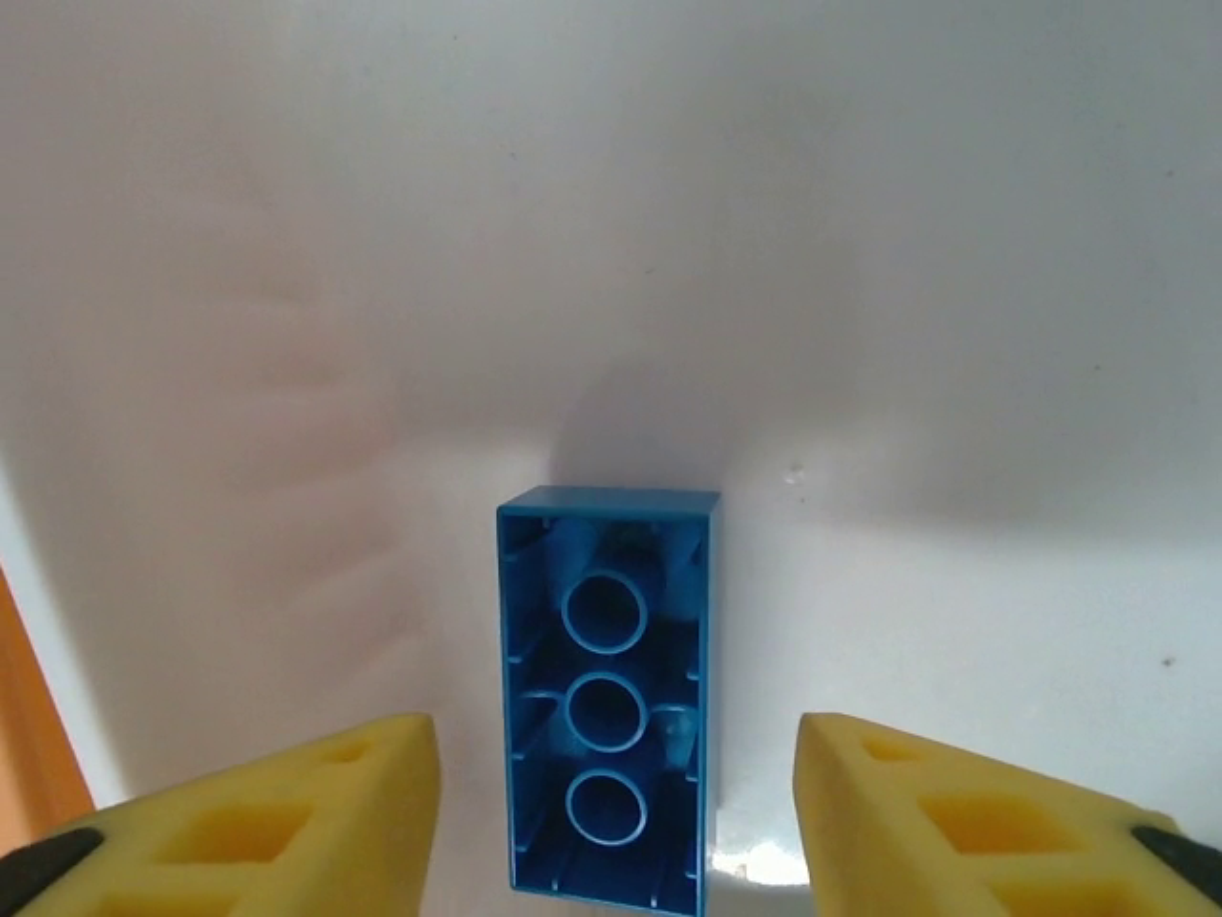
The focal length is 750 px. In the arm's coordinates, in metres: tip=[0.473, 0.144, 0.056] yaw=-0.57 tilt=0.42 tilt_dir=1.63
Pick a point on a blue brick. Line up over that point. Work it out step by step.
Blue brick: at (608, 717)
Spot straight below the gripper: (649, 686)
Error right in the image ≈ -0.007 m
Error up in the image ≈ -0.007 m
Image right, in the arm's axes = (cos(yaw), sin(yaw)) = (cos(-0.57), sin(-0.57)) = (0.842, -0.540)
Image up, in the arm's axes = (-sin(yaw), cos(yaw)) = (0.540, 0.842)
Move = error right × image right + error up × image up = -0.007 × (0.842, -0.540) + (-0.007) × (0.540, 0.842) = (-0.010, -0.002) m
Target = tip + move = (0.473, 0.144) + (-0.010, -0.002) = (0.463, 0.142) m
Length of the move = √((-0.010)² + (-0.002)²) = 0.010 m
Already lined up (within 0.02 m)? 0.010 < 0.02, so yes
